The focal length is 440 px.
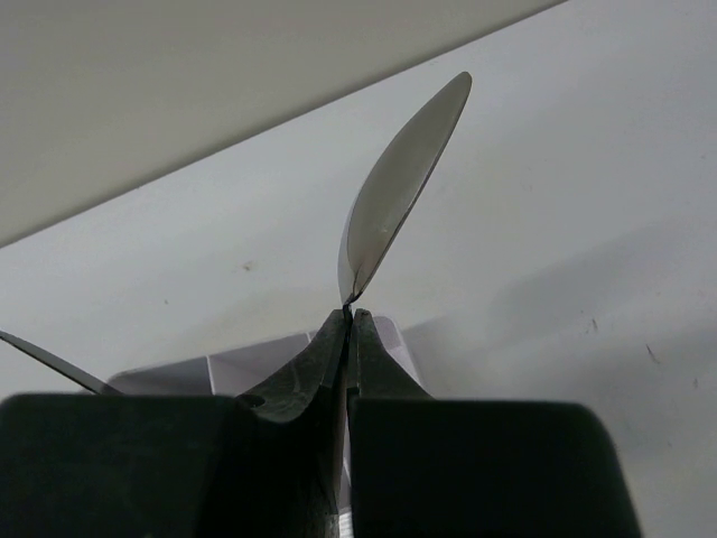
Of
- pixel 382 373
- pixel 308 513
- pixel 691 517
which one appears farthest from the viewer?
pixel 691 517

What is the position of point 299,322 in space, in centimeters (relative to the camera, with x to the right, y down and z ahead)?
(-5.5, 4.5, 35.4)

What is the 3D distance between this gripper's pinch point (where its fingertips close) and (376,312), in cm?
19.4

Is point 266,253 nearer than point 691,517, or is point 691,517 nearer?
point 691,517

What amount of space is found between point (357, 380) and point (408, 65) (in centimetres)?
41.5

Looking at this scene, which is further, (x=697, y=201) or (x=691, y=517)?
(x=697, y=201)

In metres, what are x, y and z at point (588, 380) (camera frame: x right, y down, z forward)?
(0.145, 0.076, 0.288)

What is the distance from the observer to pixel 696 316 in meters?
0.288

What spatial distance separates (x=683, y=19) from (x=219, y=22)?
1.312 feet

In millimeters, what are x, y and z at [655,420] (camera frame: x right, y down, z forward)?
(178, 96, 270)

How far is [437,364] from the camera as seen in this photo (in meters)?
0.315

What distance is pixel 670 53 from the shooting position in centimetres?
37.6

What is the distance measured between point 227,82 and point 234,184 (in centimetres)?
9.3

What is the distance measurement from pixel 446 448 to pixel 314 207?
0.374 metres

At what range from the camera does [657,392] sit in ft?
0.904

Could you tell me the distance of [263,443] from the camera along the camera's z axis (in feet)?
0.144

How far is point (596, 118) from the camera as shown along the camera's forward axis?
0.366m

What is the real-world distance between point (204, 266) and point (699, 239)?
394 mm

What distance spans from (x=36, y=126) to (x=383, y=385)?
419mm

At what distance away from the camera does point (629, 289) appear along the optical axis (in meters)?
0.305

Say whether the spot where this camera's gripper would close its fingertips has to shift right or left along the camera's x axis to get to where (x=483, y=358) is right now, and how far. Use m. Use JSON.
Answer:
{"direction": "right", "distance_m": 0.087}

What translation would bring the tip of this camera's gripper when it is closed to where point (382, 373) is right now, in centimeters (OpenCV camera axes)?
(0.9, 0.3, -5.9)

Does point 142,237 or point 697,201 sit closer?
point 697,201

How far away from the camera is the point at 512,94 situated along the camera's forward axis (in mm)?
396

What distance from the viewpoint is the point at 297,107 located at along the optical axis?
0.438 metres

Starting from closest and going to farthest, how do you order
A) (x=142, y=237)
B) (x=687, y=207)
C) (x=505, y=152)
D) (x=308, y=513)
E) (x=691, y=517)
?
(x=308, y=513) → (x=691, y=517) → (x=687, y=207) → (x=505, y=152) → (x=142, y=237)

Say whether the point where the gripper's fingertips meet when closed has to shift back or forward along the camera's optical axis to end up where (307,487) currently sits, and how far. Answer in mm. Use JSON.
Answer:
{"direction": "back", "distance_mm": 89}
